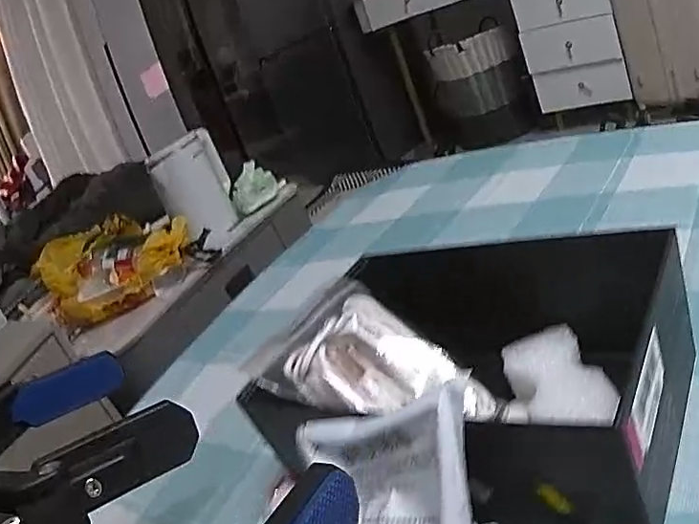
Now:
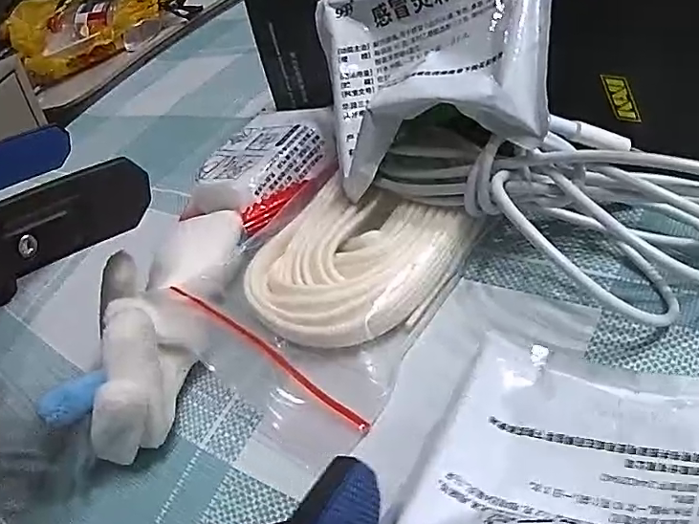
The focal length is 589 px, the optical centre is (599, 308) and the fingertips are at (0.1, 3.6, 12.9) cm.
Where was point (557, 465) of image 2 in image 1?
out of view
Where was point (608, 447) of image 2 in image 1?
out of view
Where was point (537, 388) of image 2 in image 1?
out of view
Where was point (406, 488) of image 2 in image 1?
out of view
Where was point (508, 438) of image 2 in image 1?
out of view
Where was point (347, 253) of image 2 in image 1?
out of view
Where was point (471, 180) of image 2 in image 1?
out of view
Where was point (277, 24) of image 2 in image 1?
[271, 425]
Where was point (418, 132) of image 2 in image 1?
out of view
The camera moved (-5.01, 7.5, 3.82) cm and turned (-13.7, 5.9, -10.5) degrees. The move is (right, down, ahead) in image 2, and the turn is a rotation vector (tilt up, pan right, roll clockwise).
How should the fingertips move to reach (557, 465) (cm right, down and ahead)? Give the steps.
Same point in image 1: out of view, so can't triangulate
Estimated depth: about 11.5 cm
Right of the camera = (x - centre x) * depth / focal length = (557 - 599) * 11.5 / 589 = -0.8 cm
Down from the camera = (y - centre y) * depth / focal length = (465 - 308) * 11.5 / 589 = 3.1 cm
From the fingertips = (right, down, depth) - fingertips = (-0.8, 3.1, 11.5) - (0.1, 3.6, 12.9) = (-0.9, -0.5, -1.4) cm
Between the fingers? yes
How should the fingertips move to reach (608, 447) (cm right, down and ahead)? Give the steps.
Same point in image 1: out of view, so can't triangulate
Estimated depth: about 11.8 cm
Right of the camera = (x - centre x) * depth / focal length = (608 - 599) * 11.8 / 589 = 0.2 cm
Down from the camera = (y - centre y) * depth / focal length = (447 - 308) * 11.8 / 589 = 2.8 cm
From the fingertips = (right, down, depth) - fingertips = (0.2, 2.8, 11.8) - (0.1, 3.6, 12.9) = (0.1, -0.8, -1.1) cm
Between the fingers? maybe
